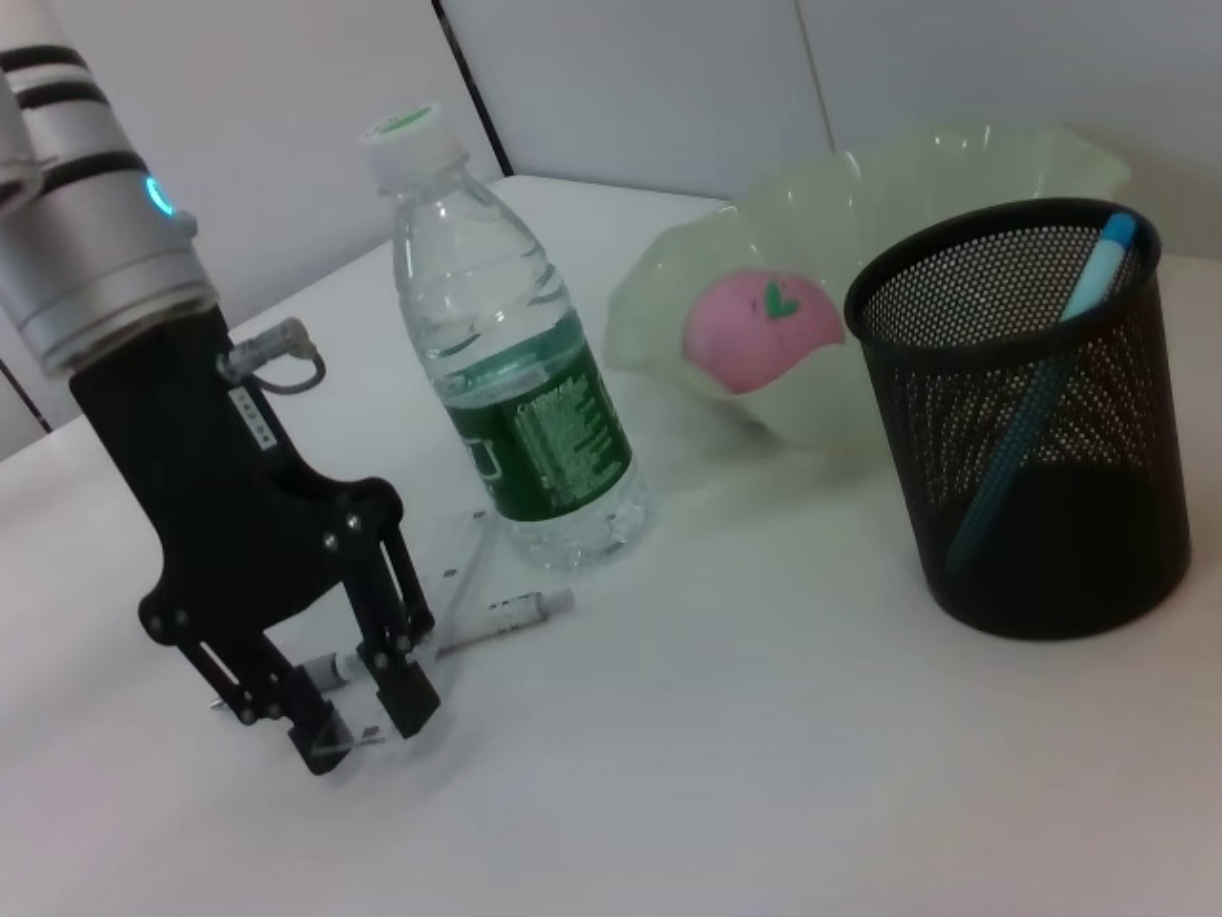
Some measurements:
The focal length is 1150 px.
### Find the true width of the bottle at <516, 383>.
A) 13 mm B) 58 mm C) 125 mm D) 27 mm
B

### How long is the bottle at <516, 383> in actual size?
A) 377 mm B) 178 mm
B

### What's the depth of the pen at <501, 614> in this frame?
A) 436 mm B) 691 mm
A

